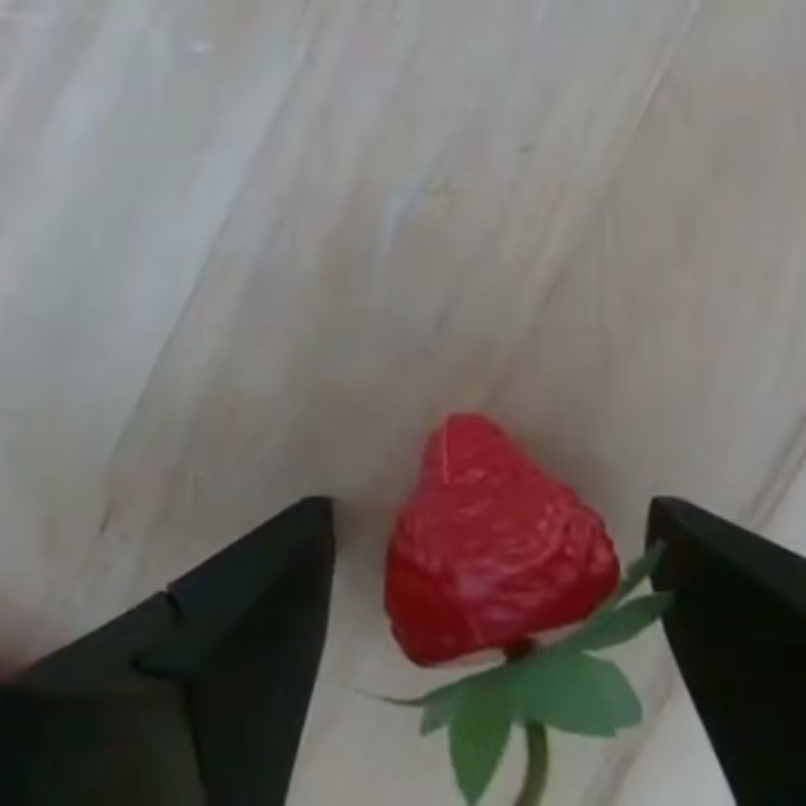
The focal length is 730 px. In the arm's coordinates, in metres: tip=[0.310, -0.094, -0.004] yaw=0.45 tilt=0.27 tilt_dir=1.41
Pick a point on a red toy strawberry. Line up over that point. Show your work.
Red toy strawberry: at (495, 569)
Going straight down, the gripper lands at: (495, 536)
Error right in the picture ≈ -0.005 m
Error up in the picture ≈ 0.003 m
Picture right, in the arm's axes = (cos(yaw), sin(yaw)) = (cos(0.45), sin(0.45)) = (0.900, 0.435)
Picture up, in the arm's axes = (-sin(yaw), cos(yaw)) = (-0.435, 0.900)
Move = error right * picture right + error up * picture up = -0.005 * (0.900, 0.435) + 0.003 * (-0.435, 0.900) = (-0.006, 0.001) m
Target = tip + move = (0.310, -0.094) + (-0.006, 0.001) = (0.304, -0.093) m
Length of the move = sqrt((-0.006)^2 + 0.001^2) = 0.006 m
Already lined up (within 0.02 m)? 0.006 < 0.02, so yes
